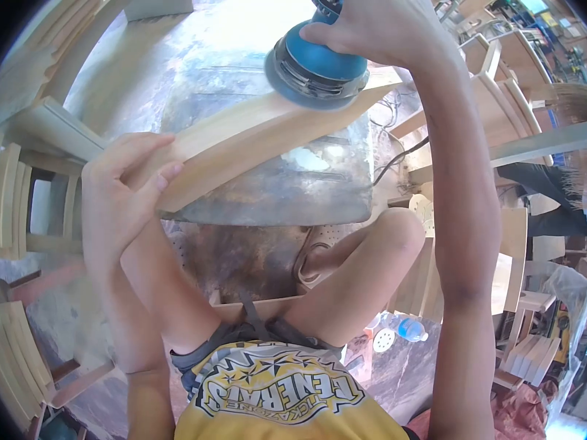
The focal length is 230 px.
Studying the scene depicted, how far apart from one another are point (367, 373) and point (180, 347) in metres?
0.825

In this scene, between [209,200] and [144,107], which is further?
[144,107]

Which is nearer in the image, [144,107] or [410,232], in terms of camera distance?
[410,232]

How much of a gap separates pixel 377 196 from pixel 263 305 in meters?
0.614

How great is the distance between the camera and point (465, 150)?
119 mm

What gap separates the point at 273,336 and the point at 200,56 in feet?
2.139

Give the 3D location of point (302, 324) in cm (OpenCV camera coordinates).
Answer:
(1.7, 21.9, 44.0)

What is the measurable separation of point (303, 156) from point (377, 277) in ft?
0.872

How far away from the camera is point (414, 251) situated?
340 mm

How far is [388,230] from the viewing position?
0.357 metres

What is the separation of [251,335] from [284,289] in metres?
0.347

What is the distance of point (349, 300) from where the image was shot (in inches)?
14.87

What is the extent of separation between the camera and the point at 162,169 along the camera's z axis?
0.179 meters

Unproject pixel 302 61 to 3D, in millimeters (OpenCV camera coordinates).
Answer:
(6, -156, 181)

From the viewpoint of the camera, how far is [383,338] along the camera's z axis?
0.830 metres

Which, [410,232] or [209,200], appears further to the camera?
[209,200]

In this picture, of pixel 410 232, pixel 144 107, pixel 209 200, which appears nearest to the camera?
pixel 410 232

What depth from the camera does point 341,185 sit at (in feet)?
1.485

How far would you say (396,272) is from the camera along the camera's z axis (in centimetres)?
34.5

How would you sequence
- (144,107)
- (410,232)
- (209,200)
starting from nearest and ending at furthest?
1. (410,232)
2. (209,200)
3. (144,107)

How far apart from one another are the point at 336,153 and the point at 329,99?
23.0cm

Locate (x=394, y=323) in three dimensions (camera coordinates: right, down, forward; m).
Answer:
(0.413, 0.423, 0.795)

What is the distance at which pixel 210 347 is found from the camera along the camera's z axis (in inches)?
14.85
